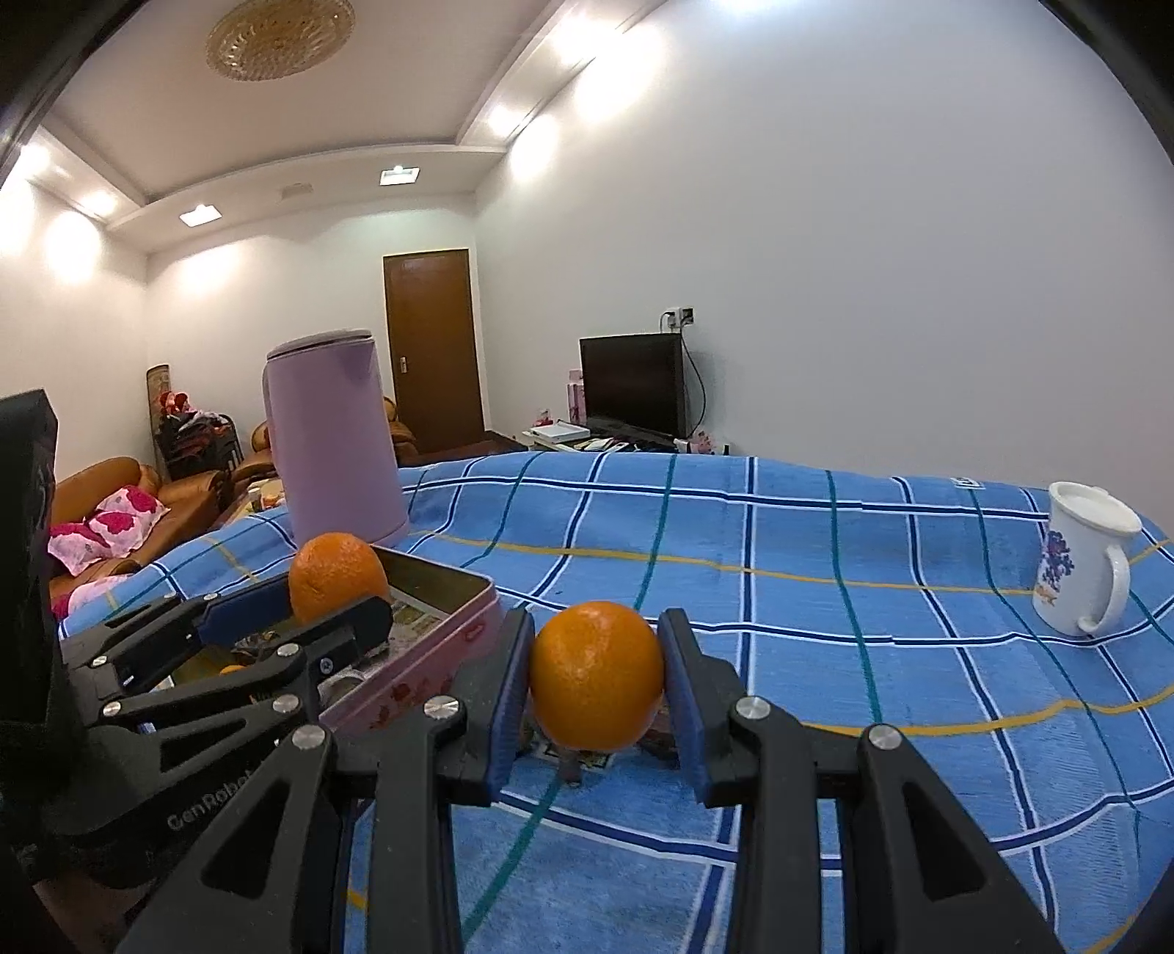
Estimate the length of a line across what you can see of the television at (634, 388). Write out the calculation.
Real size ≈ 45.0 cm
Edge pixels: (630, 334), (637, 429)
Apparent size = √((637 - 630)² + (429 - 334)²) = 95 px
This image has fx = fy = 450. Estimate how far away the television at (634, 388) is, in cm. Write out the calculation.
Depth = focal length × real size / apparent size = 450 × 45.0 / 95 = 213.2 cm
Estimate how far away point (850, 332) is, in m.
1.20
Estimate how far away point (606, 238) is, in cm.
216.1
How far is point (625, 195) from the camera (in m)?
1.92
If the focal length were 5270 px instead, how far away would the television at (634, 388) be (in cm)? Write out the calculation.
Depth = focal length × real size / apparent size = 5270 × 45.0 / 95 = 2496.3 cm
